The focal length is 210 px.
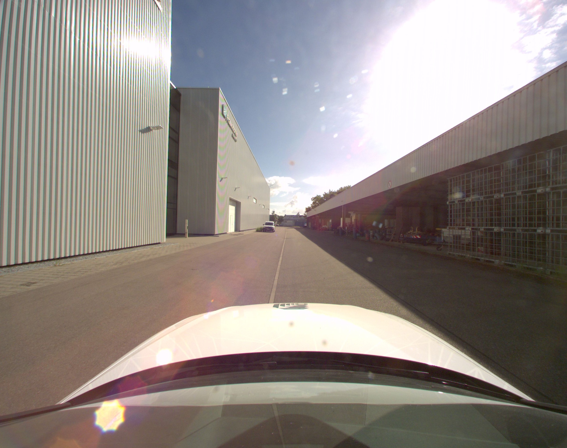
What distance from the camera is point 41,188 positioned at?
6.07 meters

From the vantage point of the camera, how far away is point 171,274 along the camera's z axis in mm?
5864

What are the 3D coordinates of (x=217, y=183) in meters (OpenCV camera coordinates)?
(-6.95, -3.82, 21.15)

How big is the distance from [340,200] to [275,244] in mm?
16884

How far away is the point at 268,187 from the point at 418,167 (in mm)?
65579

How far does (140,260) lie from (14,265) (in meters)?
2.74

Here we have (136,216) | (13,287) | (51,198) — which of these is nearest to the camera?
(13,287)

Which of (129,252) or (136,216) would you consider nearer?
(129,252)

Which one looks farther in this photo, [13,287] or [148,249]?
[148,249]

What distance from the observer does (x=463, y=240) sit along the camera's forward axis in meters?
8.77

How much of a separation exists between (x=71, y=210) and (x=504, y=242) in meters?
14.5

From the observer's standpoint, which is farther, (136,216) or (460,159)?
(136,216)

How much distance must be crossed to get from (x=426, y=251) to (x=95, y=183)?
14760mm

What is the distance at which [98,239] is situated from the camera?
793cm

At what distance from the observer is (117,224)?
874 cm

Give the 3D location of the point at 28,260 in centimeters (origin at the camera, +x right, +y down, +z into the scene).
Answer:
(-704, 101, 578)

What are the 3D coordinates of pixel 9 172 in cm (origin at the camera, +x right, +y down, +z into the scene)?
(-702, -127, 536)

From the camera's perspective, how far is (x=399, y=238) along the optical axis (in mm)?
14503

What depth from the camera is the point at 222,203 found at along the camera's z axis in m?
22.9

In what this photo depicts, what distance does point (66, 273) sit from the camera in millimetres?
5379

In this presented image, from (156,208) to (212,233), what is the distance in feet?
31.2

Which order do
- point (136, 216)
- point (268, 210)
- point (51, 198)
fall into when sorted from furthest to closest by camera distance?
point (268, 210), point (136, 216), point (51, 198)

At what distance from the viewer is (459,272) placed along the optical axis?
6.42 meters
